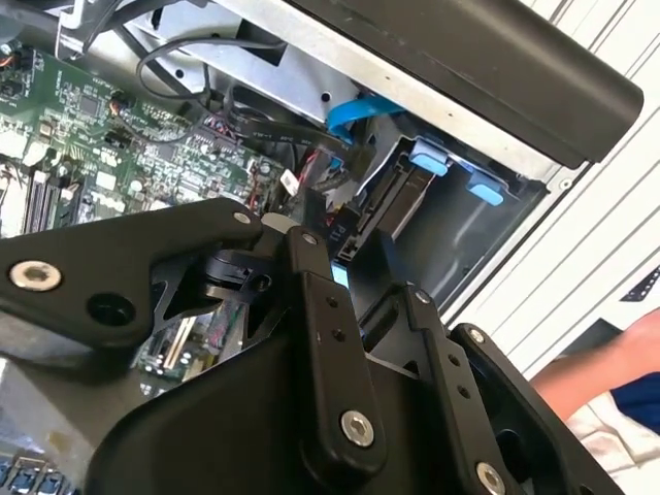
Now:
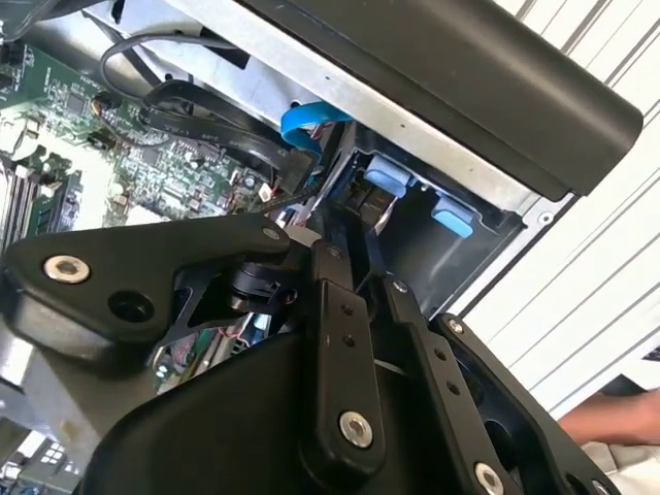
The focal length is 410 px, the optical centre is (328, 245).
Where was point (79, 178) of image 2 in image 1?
[95, 179]
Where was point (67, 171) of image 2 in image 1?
[82, 172]
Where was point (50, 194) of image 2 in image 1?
[69, 196]
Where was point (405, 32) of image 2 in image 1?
[455, 36]
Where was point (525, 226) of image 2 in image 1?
[548, 192]
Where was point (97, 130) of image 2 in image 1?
[111, 130]
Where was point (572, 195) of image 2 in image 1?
[588, 163]
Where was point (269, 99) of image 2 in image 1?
[303, 93]
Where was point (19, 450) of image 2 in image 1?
hidden
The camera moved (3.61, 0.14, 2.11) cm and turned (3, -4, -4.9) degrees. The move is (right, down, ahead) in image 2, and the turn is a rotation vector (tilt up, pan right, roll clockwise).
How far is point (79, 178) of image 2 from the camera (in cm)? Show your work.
Match in image 1: (95, 179)
Lens distortion: small
With the camera's turn undone = (95, 179) rotated by (-3, 4, 4.9) degrees = (138, 185)
Parallax in x = 138 - 79 = 59 px
Pixels from centre = 138 - 328 = -190 px
Depth = (focal length * move right - pixels from centre * move ahead) / parallax = (410 * 3.61 - (-190) * 2.11) / 59 = (1480.1 - (-400.9)) / 59 = 1881 / 59 = 31.9 cm
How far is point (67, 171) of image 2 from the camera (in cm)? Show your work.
Match in image 1: (82, 172)
Lens distortion: small
With the camera's turn undone = (82, 172) rotated by (-3, 4, 4.9) degrees = (127, 178)
Parallax in x = 127 - 67 = 60 px
Pixels from centre = 127 - 328 = -201 px
Depth = (focal length * move right - pixels from centre * move ahead) / parallax = (410 * 3.61 - (-201) * 2.11) / 60 = (1480.1 - (-424.11)) / 60 = 1904.21 / 60 = 31.7 cm
